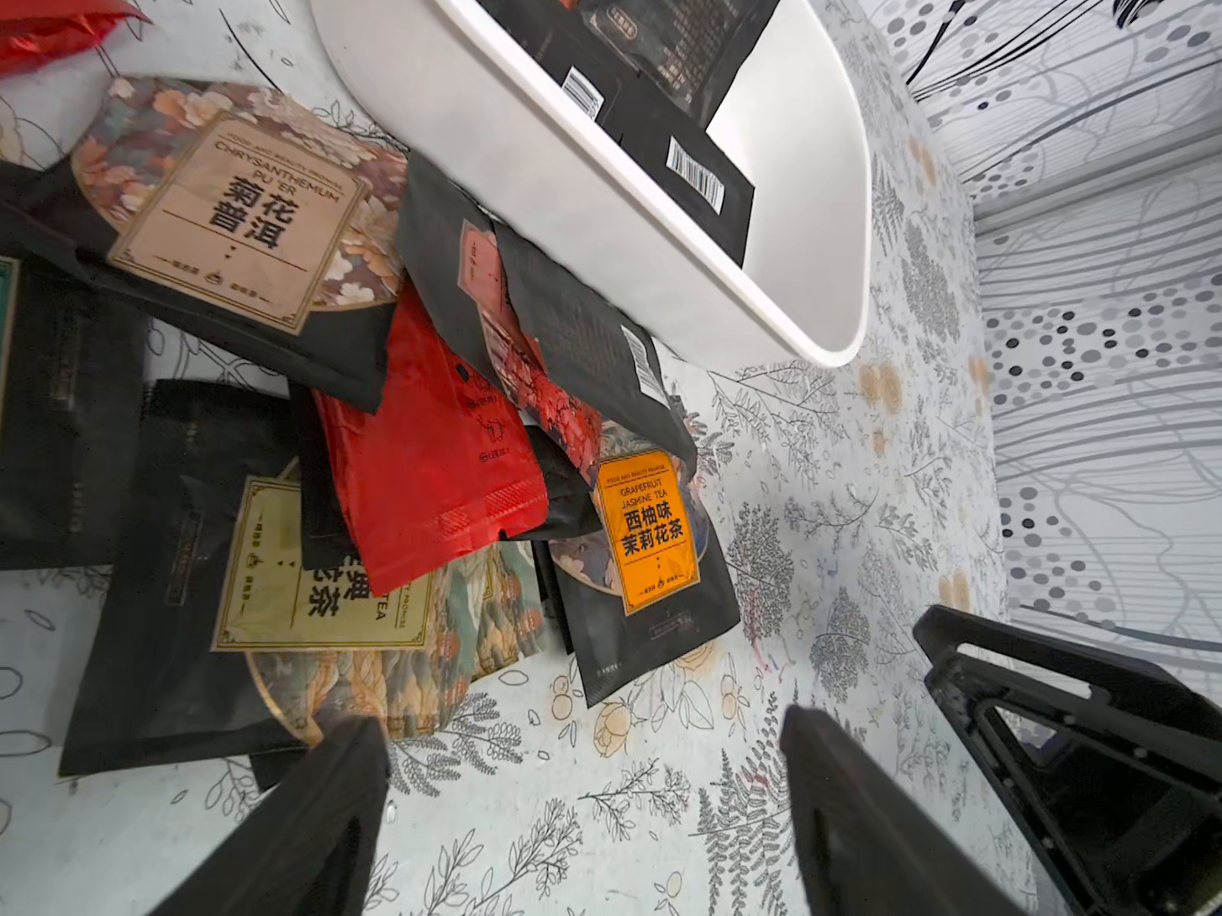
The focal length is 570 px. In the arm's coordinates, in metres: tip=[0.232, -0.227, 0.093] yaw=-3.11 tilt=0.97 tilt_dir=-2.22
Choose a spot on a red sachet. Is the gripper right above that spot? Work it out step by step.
Red sachet: at (431, 468)
Where the gripper would land: (384, 674)
Error right in the image ≈ -0.003 m
Error up in the image ≈ 0.047 m
Image right, in the arm's axes = (cos(yaw), sin(yaw)) = (cos(-3.11), sin(-3.11)) = (-1.000, -0.032)
Image up, in the arm's axes = (-sin(yaw), cos(yaw)) = (0.032, -1.000)
Move = error right × image right + error up × image up = -0.003 × (-1.000, -0.032) + 0.047 × (0.032, -1.000) = (0.005, -0.047) m
New position = tip + move = (0.232, -0.227) + (0.005, -0.047) = (0.237, -0.274) m
Length of the move = √(0.005² + (-0.047)²) = 0.047 m
Lined up (within 0.02 m)? 0.047 ≥ 0.02, so no
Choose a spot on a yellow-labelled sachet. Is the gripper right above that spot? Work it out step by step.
Yellow-labelled sachet: at (289, 597)
Where the gripper would land: (384, 674)
Error right in the image ≈ -0.024 m
Error up in the image ≈ 0.019 m
Image right, in the arm's axes = (cos(yaw), sin(yaw)) = (cos(-3.11), sin(-3.11)) = (-1.000, -0.032)
Image up, in the arm's axes = (-sin(yaw), cos(yaw)) = (0.032, -1.000)
Move = error right × image right + error up × image up = -0.024 × (-1.000, -0.032) + 0.019 × (0.032, -1.000) = (0.025, -0.018) m
New position = tip + move = (0.232, -0.227) + (0.025, -0.018) = (0.257, -0.245) m
Length of the move = √(0.025² + (-0.018)²) = 0.031 m
Lined up (within 0.02 m)? 0.031 ≥ 0.02, so no
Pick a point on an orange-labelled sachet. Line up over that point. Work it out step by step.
Orange-labelled sachet: at (648, 558)
Where the gripper would land: (384, 674)
Error right in the image ≈ 0.089 m
Error up in the image ≈ 0.027 m
Image right, in the arm's axes = (cos(yaw), sin(yaw)) = (cos(-3.11), sin(-3.11)) = (-1.000, -0.032)
Image up, in the arm's axes = (-sin(yaw), cos(yaw)) = (0.032, -1.000)
Move = error right × image right + error up × image up = 0.089 × (-1.000, -0.032) + 0.027 × (0.032, -1.000) = (-0.088, -0.030) m
New position = tip + move = (0.232, -0.227) + (-0.088, -0.030) = (0.144, -0.257) m
Length of the move = √((-0.088)² + (-0.030)²) = 0.093 m
Lined up already (within 0.02 m)? 0.093 ≥ 0.02, so no
